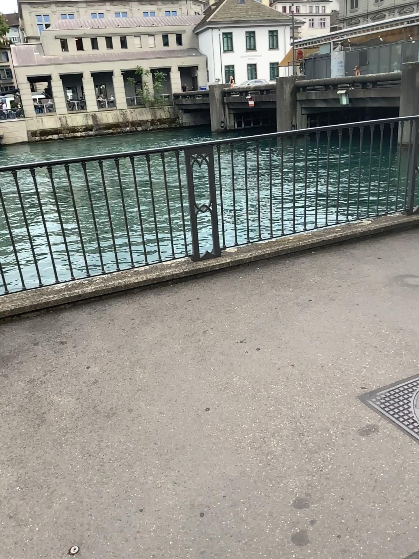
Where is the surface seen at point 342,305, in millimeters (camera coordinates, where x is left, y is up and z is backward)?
(-977, -235, -3387)

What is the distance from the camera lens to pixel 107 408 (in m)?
2.47

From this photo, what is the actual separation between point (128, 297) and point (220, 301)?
779 millimetres

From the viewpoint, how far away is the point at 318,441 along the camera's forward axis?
2.11m

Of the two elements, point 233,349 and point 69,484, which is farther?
point 233,349

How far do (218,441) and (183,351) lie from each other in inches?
34.3

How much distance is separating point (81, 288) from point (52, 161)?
103 centimetres

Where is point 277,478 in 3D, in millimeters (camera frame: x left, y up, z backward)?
(-284, -846, -1922)

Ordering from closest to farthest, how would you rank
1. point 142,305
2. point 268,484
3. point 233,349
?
point 268,484, point 233,349, point 142,305

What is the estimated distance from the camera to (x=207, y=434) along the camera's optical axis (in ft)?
7.25

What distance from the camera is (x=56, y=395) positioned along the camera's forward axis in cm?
262

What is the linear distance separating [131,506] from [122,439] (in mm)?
416

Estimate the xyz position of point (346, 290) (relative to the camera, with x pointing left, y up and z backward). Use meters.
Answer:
(-1.08, -0.13, -3.63)

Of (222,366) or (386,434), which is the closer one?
(386,434)

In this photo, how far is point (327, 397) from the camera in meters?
2.40

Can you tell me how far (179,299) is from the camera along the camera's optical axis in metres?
3.72

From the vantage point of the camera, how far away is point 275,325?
319 cm

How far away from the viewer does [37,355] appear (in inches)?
120

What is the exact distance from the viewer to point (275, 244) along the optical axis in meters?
4.59

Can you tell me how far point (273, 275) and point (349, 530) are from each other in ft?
8.36

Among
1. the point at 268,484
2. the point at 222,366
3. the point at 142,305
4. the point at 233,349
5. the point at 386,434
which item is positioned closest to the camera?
the point at 268,484

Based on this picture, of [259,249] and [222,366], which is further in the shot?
[259,249]

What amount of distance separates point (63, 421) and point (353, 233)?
11.5 feet
